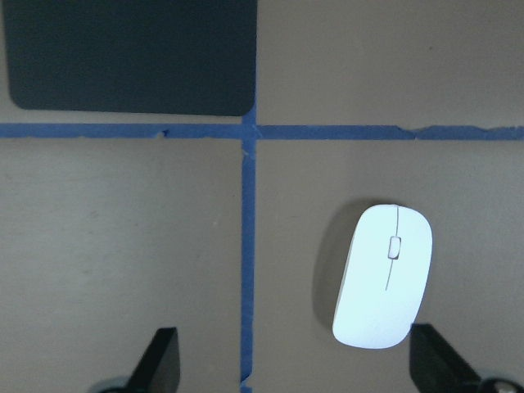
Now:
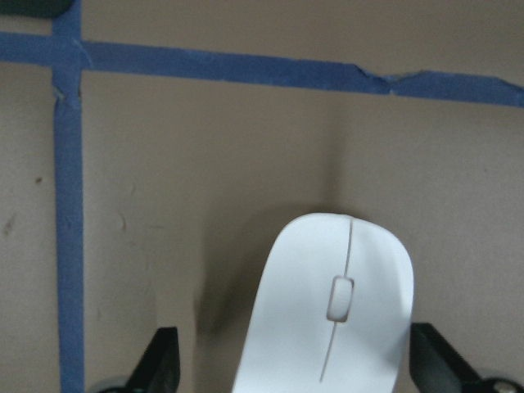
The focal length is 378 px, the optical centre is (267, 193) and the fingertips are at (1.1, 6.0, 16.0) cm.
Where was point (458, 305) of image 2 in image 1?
[459, 250]
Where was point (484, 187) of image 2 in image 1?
[469, 185]
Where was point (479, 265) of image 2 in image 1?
[469, 227]
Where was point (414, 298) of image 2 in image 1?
[433, 247]
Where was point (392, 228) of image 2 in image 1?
[419, 210]
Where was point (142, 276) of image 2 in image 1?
[286, 242]
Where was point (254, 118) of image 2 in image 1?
[344, 157]
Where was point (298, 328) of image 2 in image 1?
[374, 264]
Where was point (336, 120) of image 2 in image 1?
[387, 155]
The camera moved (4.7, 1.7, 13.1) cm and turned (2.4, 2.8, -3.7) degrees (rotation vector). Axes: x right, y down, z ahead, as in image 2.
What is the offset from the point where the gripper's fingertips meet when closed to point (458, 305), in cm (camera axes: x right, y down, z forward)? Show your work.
Same point in image 1: (459, 250)
Lens distortion: small
Corrected for the turn = (459, 250) rotated by (-2.4, -2.8, 3.7) degrees = (433, 276)
Parallax in y = 276 - 305 = -29 px
Pixels from centre = 276 - 193 = 83 px
Depth = (focal length * move down - pixels from centre * move ahead) / parallax = (378 * 1.7 - 83 * 13.1) / (-29) = (642.6 - 1087.3) / (-29) = -444.7 / (-29) = 15.3 cm
Right of the camera = (x - centre x) * depth / focal length = (458 - 267) * 15.3 / 378 = 7.7 cm
Down from the camera = (y - centre y) * depth / focal length = (305 - 193) * 15.3 / 378 = 4.5 cm
Offset = (right, down, depth) - fingertips = (7.7, 4.5, 15.3) - (1.1, 6.0, 16.0) = (6.6, -1.5, -0.7) cm
If I closed now, would that point be between the fingertips? no
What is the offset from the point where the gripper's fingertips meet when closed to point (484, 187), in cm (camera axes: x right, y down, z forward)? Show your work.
Same point in image 1: (469, 185)
Lens distortion: small
Corrected for the turn = (469, 185) rotated by (-2.4, -2.8, 3.7) degrees = (446, 213)
Parallax in x = 446 - 484 = -38 px
Pixels from centre = 446 - 267 = 179 px
Depth = (focal length * move right - pixels from centre * move ahead) / parallax = (378 * 4.7 - 179 * 13.1) / (-38) = (1776.6 - 2344.9) / (-38) = -568.3 / (-38) = 15.0 cm
Right of the camera = (x - centre x) * depth / focal length = (484 - 267) * 15.0 / 378 = 8.6 cm
Down from the camera = (y - centre y) * depth / focal length = (187 - 193) * 15.0 / 378 = -0.2 cm
Offset = (right, down, depth) - fingertips = (8.6, -0.2, 15.0) - (1.1, 6.0, 16.0) = (7.5, -6.2, -1.0) cm
If I closed now, would that point be between the fingertips? no
